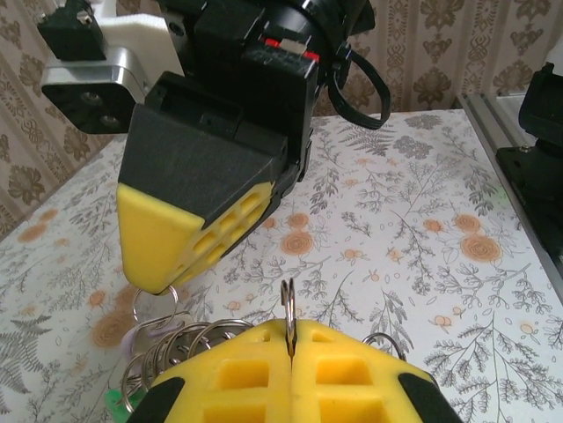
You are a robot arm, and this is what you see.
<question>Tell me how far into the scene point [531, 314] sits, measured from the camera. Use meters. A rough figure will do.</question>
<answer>0.30 m.</answer>
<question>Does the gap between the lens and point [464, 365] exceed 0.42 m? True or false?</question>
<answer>False.</answer>
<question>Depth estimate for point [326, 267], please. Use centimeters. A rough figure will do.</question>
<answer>38 cm.</answer>
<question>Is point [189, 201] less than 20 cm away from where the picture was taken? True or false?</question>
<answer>True.</answer>
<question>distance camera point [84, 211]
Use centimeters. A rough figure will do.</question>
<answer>54 cm.</answer>
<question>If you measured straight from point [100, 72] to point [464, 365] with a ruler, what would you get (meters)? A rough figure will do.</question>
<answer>0.32 m.</answer>
